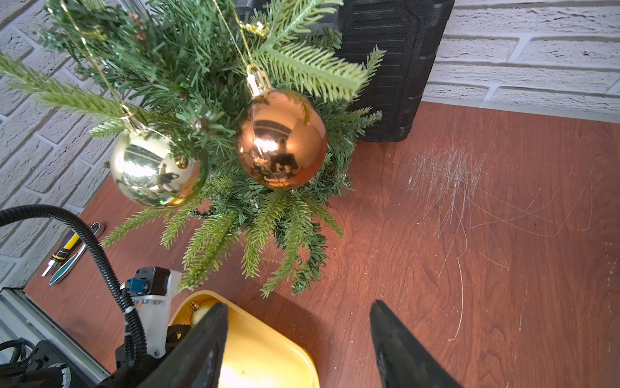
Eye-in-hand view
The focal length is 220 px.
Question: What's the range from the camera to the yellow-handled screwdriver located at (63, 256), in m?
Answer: Its depth is about 0.518 m.

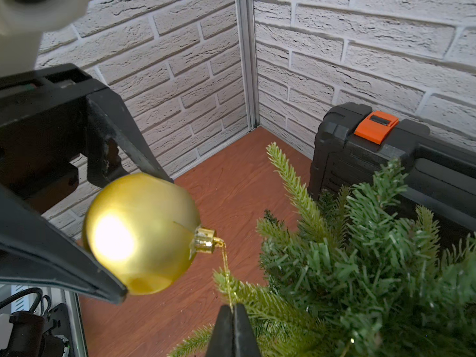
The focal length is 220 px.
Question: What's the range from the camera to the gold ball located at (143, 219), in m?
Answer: Its depth is about 0.096 m.

